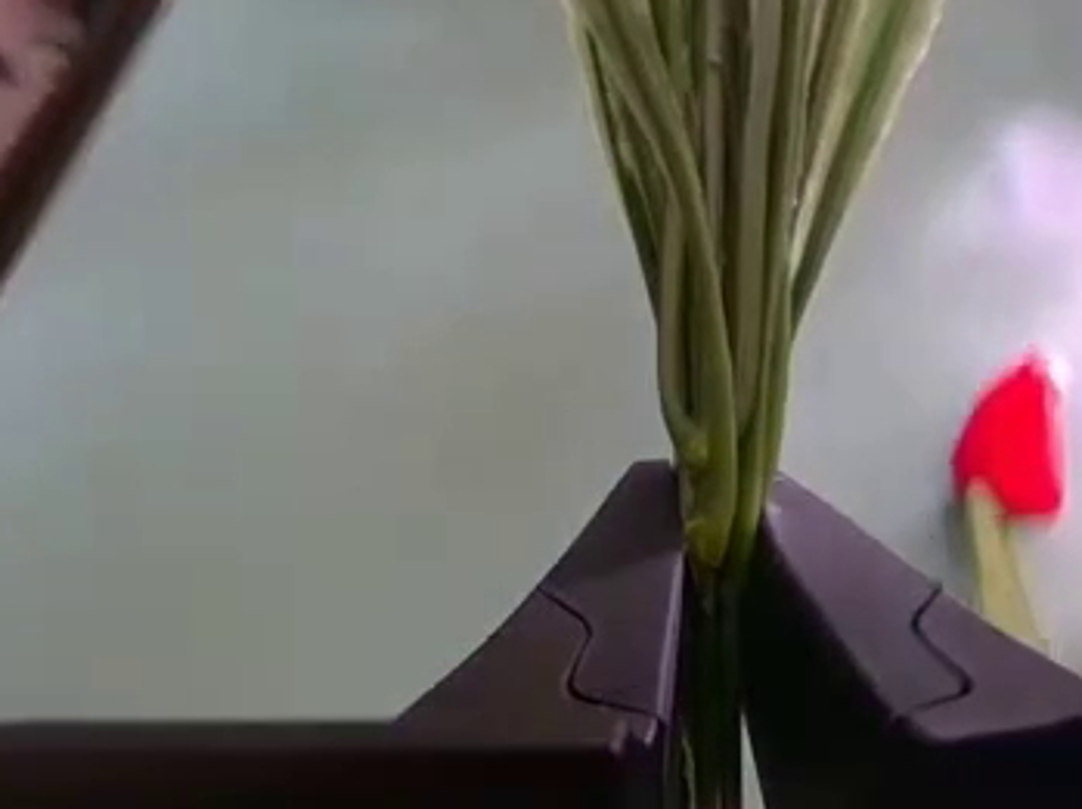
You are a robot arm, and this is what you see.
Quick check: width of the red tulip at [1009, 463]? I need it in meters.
0.025 meters

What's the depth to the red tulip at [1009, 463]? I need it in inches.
10.6 inches

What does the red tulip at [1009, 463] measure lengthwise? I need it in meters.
0.039 meters

